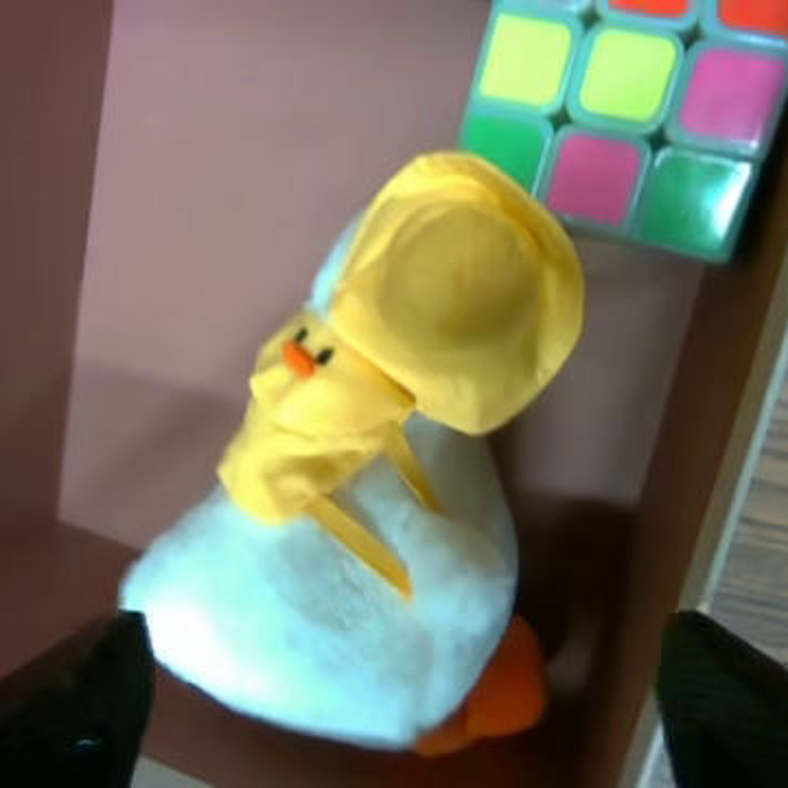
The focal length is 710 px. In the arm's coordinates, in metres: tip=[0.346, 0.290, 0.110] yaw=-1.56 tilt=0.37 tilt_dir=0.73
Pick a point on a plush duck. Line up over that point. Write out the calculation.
Plush duck: at (355, 504)
Where the gripper would land: (457, 521)
Offset right in the image ~ -0.020 m
Offset up in the image ~ 0.004 m
Image right, in the arm's axes = (cos(yaw), sin(yaw)) = (cos(-1.56), sin(-1.56)) = (0.011, -1.000)
Image up, in the arm's axes = (-sin(yaw), cos(yaw)) = (1.000, 0.011)
Move = offset right * image right + offset up * image up = -0.020 * (0.011, -1.000) + 0.004 * (1.000, 0.011) = (0.004, 0.020) m
New position = tip + move = (0.346, 0.290) + (0.004, 0.020) = (0.350, 0.310) m
Distance to move = sqrt(0.004**2 + 0.020**2) = 0.02040 m
Lined up to begin with (within 0.02 m)? 0.02040 >= 0.02, so no
